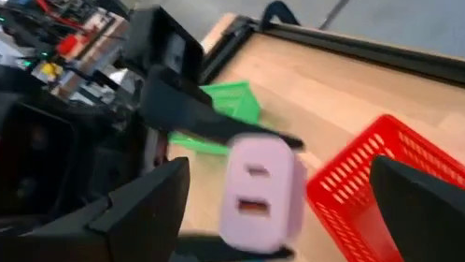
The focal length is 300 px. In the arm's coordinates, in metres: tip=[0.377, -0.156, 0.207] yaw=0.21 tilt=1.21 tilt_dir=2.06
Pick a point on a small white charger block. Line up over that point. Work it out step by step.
Small white charger block: at (266, 174)
Spot straight below the gripper: (297, 180)
Gap right in the picture ~ -0.011 m
Gap up in the picture ~ 0.005 m
Picture right, in the arm's axes = (cos(yaw), sin(yaw)) = (cos(0.21), sin(0.21)) = (0.978, 0.208)
Picture up, in the arm's axes = (-sin(yaw), cos(yaw)) = (-0.208, 0.978)
Move = gap right * picture right + gap up * picture up = -0.011 * (0.978, 0.208) + 0.005 * (-0.208, 0.978) = (-0.012, 0.003) m
Goal = tip + move = (0.377, -0.156) + (-0.012, 0.003) = (0.365, -0.153) m
Length of the move = sqrt((-0.012)**2 + 0.003**2) = 0.012 m
Lined up before moving (within 0.02 m)? 0.012 < 0.02, so yes
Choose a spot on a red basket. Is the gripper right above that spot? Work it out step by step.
Red basket: at (343, 203)
Spot straight below the gripper: (297, 180)
Gap right in the picture ~ -0.052 m, ignoring height (the point only appears right of the landing spot because of the viewpoint)
Gap up in the picture ~ 0.091 m, ignoring height (the point only appears below the landing spot because of the viewpoint)
Picture right, in the arm's axes = (cos(yaw), sin(yaw)) = (cos(0.21), sin(0.21)) = (0.978, 0.208)
Picture up, in the arm's axes = (-sin(yaw), cos(yaw)) = (-0.208, 0.978)
Move = gap right * picture right + gap up * picture up = -0.052 * (0.978, 0.208) + 0.091 * (-0.208, 0.978) = (-0.070, 0.078) m
Goal = tip + move = (0.377, -0.156) + (-0.070, 0.078) = (0.307, -0.078) m
Length of the move = sqrt((-0.070)**2 + 0.078**2) = 0.105 m
Lined up (within 0.02 m)? 0.105 >= 0.02, so no
